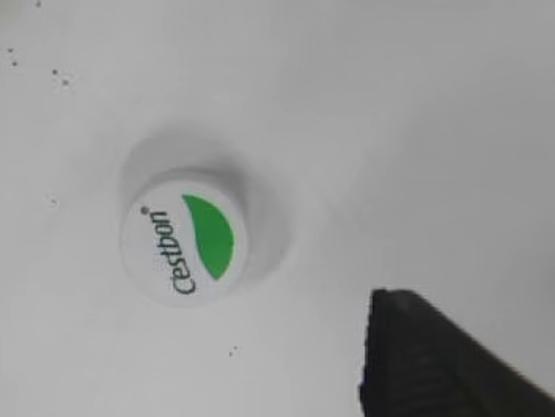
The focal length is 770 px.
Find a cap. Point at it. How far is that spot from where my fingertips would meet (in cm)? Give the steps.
Where the fingertips would meet: pixel (173, 353), depth ≈ 12.1 cm
Cap: pixel (186, 235), depth ≈ 17.6 cm
Forward = object depth − fingertip depth = 17.6 − 12.1 = 5.5 cm
Right of the fingertips ≈ 0.2 cm
Down from the fingertips ≈ -1.6 cm
Distance = √(forward² + right² + down²) = √(5.5² + 0.2² + (-1.6)²) = 5.7 cm
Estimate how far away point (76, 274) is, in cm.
19.1
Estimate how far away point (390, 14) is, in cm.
17.6
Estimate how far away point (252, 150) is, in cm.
18.3
